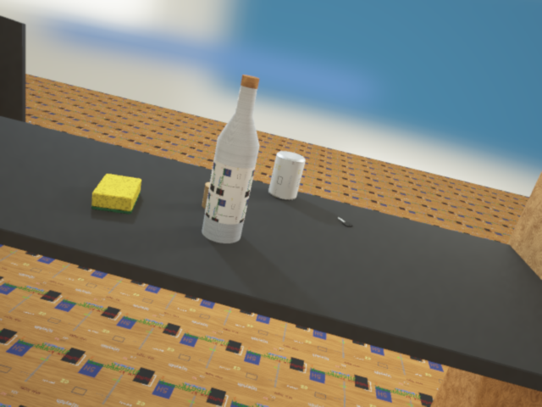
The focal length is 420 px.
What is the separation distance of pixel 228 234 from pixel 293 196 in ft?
1.078

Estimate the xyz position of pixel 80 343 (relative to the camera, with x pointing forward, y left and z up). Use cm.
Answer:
(143.3, 65.6, -48.4)

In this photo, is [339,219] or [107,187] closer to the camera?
[107,187]

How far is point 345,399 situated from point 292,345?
0.293m

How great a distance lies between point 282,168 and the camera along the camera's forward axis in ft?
3.373

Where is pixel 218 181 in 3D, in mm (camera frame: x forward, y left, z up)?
(740, 94, 38)

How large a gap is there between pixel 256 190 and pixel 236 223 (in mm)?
319

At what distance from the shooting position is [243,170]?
731 millimetres

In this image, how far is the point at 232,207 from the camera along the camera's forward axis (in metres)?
0.753

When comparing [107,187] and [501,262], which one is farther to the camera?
[501,262]

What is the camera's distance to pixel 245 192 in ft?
2.475

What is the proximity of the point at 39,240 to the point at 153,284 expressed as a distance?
19.5 centimetres

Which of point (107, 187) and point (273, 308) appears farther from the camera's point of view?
point (107, 187)

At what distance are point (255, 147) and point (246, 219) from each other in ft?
0.720

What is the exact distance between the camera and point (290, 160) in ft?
3.335

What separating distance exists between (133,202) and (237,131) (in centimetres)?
26.5

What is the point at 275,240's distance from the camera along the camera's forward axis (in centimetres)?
83.6

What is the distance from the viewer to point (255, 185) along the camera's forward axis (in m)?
1.119

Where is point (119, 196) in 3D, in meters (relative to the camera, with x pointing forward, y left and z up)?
(0.790, 0.287, 0.014)

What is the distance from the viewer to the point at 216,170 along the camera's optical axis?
29.10 inches

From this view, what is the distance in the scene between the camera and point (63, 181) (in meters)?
0.883

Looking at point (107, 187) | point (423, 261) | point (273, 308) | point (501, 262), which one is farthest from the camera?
point (501, 262)

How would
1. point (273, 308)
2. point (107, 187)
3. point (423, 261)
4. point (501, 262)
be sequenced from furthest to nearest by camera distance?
point (501, 262), point (423, 261), point (107, 187), point (273, 308)
